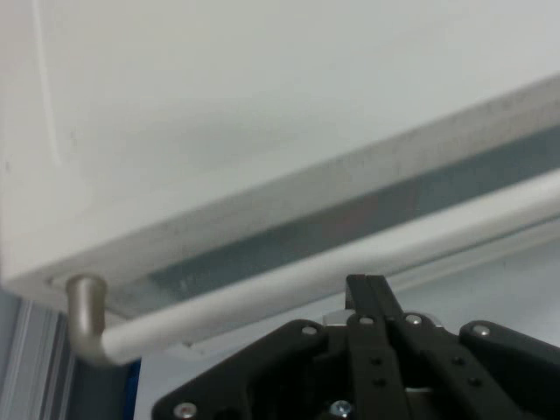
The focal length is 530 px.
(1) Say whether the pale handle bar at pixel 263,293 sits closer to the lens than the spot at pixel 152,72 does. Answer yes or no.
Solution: Yes
